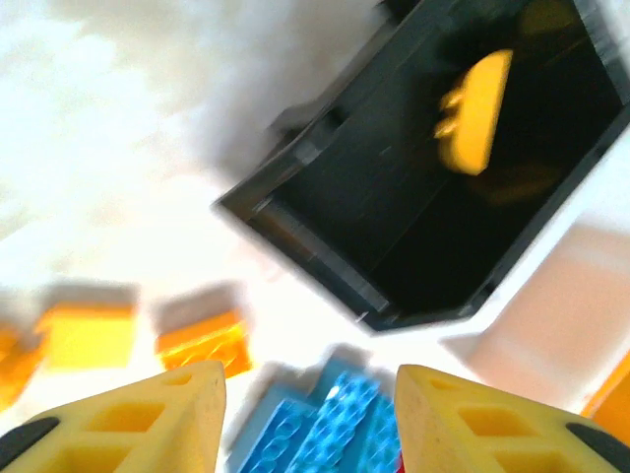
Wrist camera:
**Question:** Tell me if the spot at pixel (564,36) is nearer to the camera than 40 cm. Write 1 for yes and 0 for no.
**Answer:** 1

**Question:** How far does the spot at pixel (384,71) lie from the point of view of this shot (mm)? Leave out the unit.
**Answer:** 141

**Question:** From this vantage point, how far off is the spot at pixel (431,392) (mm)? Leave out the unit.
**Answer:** 74

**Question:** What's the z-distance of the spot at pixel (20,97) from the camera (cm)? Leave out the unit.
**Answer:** 17.1

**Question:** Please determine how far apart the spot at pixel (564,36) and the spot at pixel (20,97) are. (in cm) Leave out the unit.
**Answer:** 25.5

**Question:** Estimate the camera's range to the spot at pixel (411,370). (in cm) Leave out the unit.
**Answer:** 8.5

